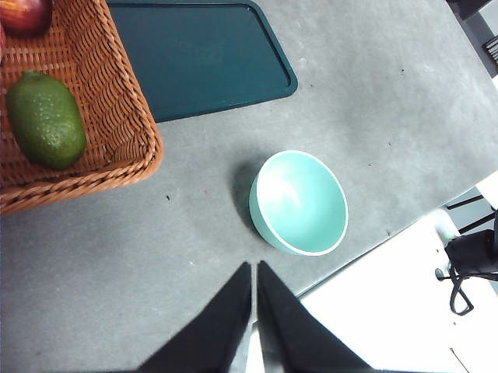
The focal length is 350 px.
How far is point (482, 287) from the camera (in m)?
0.567
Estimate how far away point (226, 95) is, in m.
0.455
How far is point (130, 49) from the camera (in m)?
0.410
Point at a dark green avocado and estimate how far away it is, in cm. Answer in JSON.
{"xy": [46, 118], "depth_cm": 27.6}
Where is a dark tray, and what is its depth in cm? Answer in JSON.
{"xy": [198, 50], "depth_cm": 45.9}
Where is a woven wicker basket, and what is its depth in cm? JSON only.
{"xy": [117, 116], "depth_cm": 33.4}
